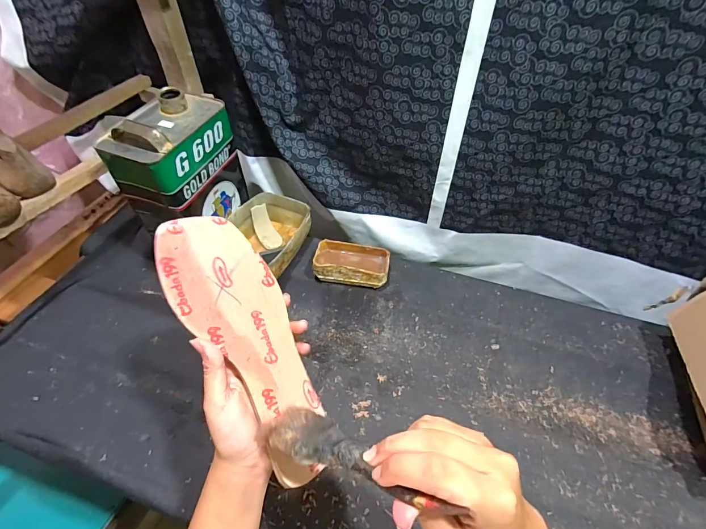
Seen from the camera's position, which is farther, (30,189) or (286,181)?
(286,181)

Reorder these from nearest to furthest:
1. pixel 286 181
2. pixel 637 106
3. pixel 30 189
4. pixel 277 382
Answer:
pixel 277 382, pixel 30 189, pixel 637 106, pixel 286 181

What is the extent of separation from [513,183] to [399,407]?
0.473 m

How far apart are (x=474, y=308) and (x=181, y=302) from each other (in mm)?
458

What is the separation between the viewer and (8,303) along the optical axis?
1.862 feet

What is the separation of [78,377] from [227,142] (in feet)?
1.329

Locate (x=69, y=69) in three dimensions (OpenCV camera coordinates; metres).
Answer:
(-0.611, -0.420, 0.751)

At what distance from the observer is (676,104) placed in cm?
52.8

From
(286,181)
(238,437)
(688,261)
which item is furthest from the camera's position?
(286,181)

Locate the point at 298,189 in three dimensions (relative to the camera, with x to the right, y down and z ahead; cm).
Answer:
(-14.2, -19.6, 91.4)

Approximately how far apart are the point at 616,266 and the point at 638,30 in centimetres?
45.9

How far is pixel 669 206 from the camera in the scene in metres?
0.623

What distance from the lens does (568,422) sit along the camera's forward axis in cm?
48.7

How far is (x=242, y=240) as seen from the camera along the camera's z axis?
30.8 cm

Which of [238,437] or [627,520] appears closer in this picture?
[238,437]

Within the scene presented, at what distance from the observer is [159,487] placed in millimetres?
409

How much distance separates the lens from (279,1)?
0.619 metres

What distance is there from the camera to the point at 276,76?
0.675 m

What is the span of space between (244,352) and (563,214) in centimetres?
69.3

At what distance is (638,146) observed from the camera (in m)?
0.582

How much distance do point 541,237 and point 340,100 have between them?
530 millimetres

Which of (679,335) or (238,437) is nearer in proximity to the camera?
(238,437)

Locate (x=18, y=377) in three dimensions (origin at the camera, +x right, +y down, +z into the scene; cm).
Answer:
(-46.5, 15.7, 48.4)
